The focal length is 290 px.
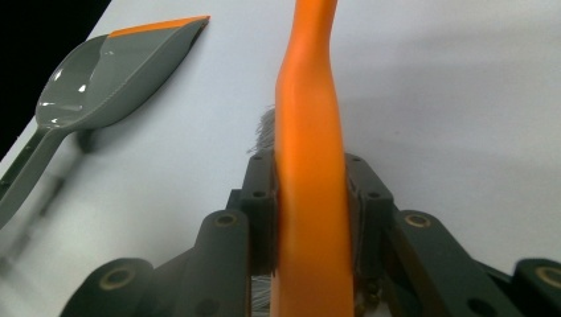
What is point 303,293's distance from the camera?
0.240 ft

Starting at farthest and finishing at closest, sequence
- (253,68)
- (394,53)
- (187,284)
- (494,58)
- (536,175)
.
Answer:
(253,68) > (394,53) > (494,58) > (536,175) > (187,284)

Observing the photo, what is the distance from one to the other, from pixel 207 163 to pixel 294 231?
0.120m

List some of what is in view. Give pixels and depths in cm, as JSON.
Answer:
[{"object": "handle", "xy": [311, 172], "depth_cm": 8.3}]

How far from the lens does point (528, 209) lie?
100mm

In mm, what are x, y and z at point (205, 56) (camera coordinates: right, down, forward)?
(-62, -87, 241)

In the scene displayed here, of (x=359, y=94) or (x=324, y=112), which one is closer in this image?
(x=324, y=112)

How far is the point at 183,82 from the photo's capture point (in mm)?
240

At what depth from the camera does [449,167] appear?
117 mm

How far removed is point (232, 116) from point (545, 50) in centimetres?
16.1

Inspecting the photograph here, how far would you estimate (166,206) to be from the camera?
18.9cm

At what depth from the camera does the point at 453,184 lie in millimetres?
114

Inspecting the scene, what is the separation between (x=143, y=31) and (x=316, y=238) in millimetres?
322

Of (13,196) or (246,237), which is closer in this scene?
(246,237)

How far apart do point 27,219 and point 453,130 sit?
1.170 ft

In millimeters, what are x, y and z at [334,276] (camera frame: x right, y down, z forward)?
(14, 31, 75)

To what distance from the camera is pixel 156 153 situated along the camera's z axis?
0.217 m

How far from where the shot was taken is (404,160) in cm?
12.7
